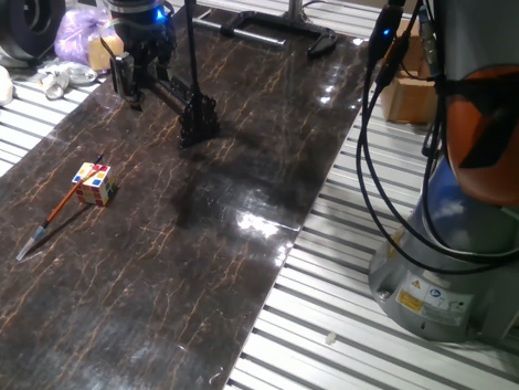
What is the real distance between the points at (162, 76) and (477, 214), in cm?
53.7
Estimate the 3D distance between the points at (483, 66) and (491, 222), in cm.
16.1
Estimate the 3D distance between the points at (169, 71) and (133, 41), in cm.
12.7
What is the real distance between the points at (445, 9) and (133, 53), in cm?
42.3
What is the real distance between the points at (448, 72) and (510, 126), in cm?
7.8
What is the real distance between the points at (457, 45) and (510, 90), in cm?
6.3
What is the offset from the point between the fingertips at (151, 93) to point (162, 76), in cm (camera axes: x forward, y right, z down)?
2.3, 1.6, -3.3
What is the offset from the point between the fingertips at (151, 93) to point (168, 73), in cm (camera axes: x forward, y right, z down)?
1.2, 2.6, -3.5
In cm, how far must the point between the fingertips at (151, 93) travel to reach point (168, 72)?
4.6
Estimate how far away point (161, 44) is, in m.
0.779
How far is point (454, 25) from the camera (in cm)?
47.3
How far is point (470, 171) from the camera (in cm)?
49.9
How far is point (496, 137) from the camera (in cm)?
47.0
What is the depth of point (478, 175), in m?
0.494
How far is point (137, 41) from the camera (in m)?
0.721
